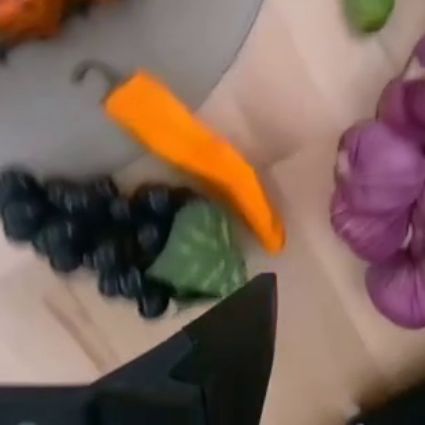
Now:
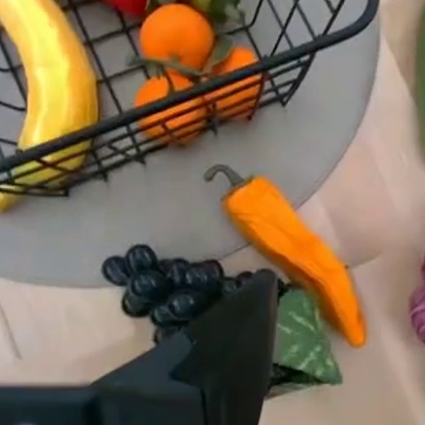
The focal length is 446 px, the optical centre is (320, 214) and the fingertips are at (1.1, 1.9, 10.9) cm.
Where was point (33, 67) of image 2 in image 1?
out of view
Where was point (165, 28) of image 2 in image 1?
out of view
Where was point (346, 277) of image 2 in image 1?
[256, 181]
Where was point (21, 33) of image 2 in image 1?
out of view
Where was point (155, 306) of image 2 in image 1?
[34, 234]
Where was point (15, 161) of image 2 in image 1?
out of view
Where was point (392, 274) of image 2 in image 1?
[316, 169]
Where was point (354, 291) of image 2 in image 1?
[267, 194]
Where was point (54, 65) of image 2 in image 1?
out of view
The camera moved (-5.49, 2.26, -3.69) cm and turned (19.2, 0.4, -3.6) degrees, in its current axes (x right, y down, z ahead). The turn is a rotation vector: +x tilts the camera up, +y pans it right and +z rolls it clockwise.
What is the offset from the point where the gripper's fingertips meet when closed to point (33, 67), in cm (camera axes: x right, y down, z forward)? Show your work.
Same point in image 1: out of view, so can't triangulate
Depth ≈ 25.5 cm
Right of the camera ≈ -16.6 cm
Down from the camera ≈ -8.5 cm
From the fingertips = (right, down, depth) − fingertips = (-16.6, -8.5, 25.5) − (1.1, 1.9, 10.9) = (-17.7, -10.4, 14.6) cm
If I closed now, would that point be between the fingertips? no
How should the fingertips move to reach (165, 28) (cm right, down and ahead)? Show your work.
Same point in image 1: out of view, so can't triangulate
Depth ≈ 27.0 cm
Right of the camera ≈ -9.5 cm
Down from the camera ≈ -11.4 cm
From the fingertips = (right, down, depth) − fingertips = (-9.5, -11.4, 27.0) − (1.1, 1.9, 10.9) = (-10.6, -13.3, 16.1) cm
If I closed now, would that point be between the fingertips? no
